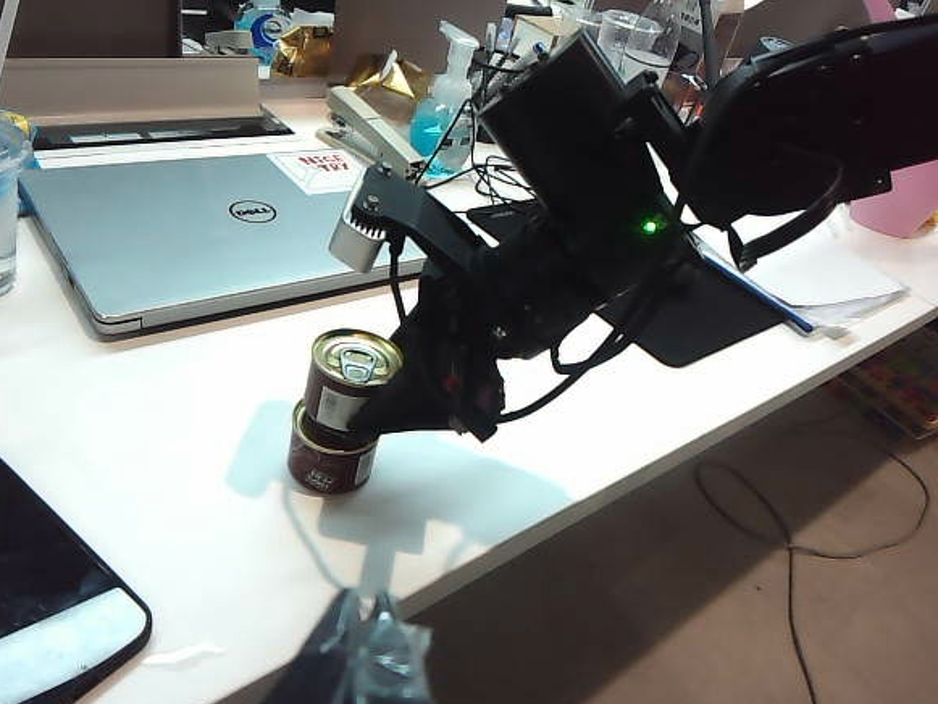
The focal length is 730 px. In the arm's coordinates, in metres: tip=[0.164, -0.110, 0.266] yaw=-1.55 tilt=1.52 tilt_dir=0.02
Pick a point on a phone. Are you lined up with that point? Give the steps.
Phone: pixel (21, 617)
Spot straight below the gripper: below the picture
Offset right in the picture ≈ -0.143 m
Offset up in the picture ≈ 0.149 m
Picture right, in the arm's axes = (cos(yaw), sin(yaw)) = (cos(-1.55), sin(-1.55)) = (0.021, -1.000)
Picture up, in the arm's axes = (-sin(yaw), cos(yaw)) = (1.000, 0.021)
Move = offset right * picture right + offset up * picture up = -0.143 * (0.021, -1.000) + 0.149 * (1.000, 0.021) = (0.146, 0.146) m
Goal = tip + move = (0.164, -0.110) + (0.146, 0.146) = (0.310, 0.036) m
Length of the move = sqrt(0.146^2 + 0.146^2) = 0.206 m
Lined up (within 0.02 m)? 0.206 >= 0.02, so no
